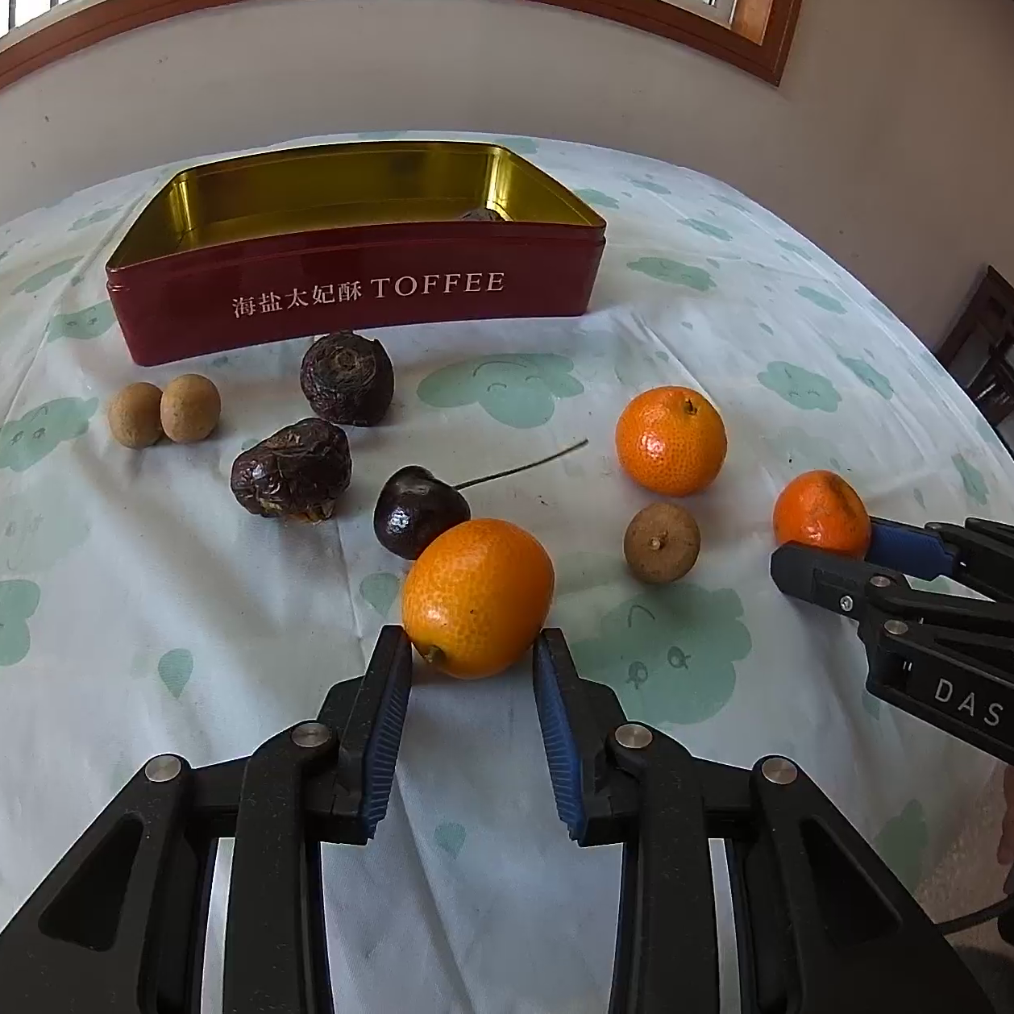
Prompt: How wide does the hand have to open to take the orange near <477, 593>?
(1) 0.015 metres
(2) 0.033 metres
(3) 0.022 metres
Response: 2

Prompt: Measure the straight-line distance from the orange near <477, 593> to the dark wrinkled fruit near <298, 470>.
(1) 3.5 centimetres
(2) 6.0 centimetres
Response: 2

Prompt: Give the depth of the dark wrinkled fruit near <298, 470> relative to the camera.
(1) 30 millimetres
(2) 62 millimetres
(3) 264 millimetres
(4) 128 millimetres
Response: 4

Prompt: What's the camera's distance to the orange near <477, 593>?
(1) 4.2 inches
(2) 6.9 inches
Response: 1

